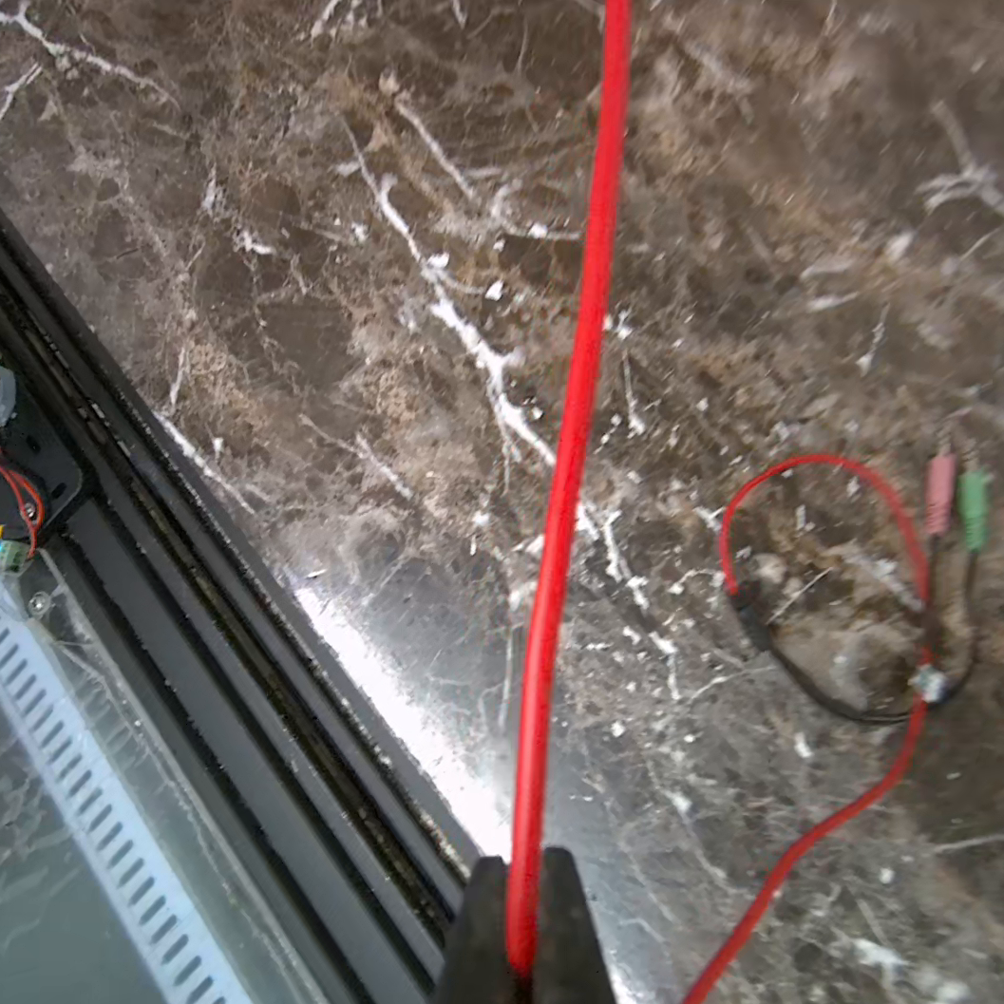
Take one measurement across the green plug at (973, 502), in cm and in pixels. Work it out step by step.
True size ≈ 3.6 cm
Edge pixels: (973, 468), (973, 552)
Apparent size = 552 - 468 = 84 px
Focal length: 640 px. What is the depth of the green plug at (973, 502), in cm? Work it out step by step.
Depth = focal length · true size / apparent size = 640 · 3.6 / 84 = 27.4 cm
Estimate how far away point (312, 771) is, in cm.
32.7
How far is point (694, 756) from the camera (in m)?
0.296
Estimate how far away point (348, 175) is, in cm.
38.4
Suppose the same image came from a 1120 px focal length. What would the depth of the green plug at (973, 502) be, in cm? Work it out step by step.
Depth = focal length · true size / apparent size = 1120 · 3.6 / 84 = 48.0 cm
